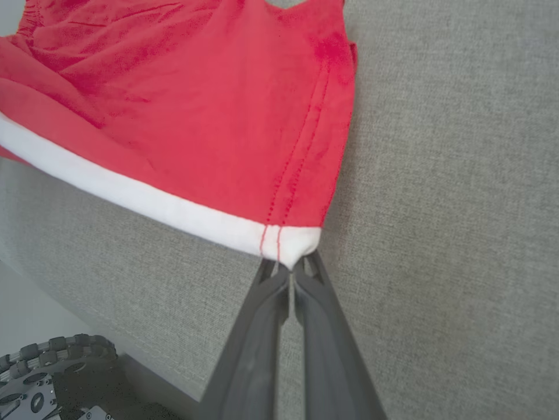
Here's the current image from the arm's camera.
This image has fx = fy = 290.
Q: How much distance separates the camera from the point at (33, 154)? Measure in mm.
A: 165 mm
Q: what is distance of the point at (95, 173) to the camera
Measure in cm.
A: 15.2 cm
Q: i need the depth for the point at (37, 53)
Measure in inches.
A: 8.5 in
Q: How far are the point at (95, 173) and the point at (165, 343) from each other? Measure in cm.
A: 9.5 cm
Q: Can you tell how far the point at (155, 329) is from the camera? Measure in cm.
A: 15.7 cm
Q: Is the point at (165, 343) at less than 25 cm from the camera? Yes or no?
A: Yes
